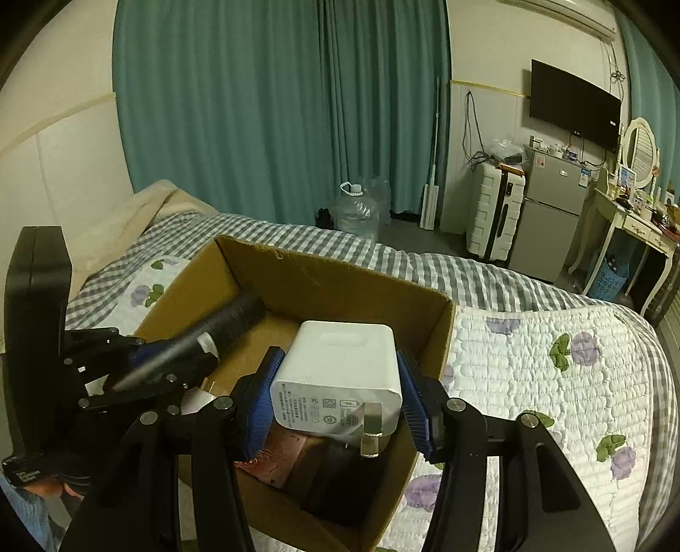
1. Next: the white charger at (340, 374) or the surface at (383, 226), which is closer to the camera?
the white charger at (340, 374)
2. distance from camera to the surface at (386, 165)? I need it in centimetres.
around 185.3 centimetres
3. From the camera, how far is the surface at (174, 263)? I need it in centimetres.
around 37.7 centimetres
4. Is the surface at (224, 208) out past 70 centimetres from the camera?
yes
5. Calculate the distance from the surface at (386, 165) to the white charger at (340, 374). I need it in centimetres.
around 203.6 centimetres
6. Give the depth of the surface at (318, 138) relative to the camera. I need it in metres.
around 1.729 metres
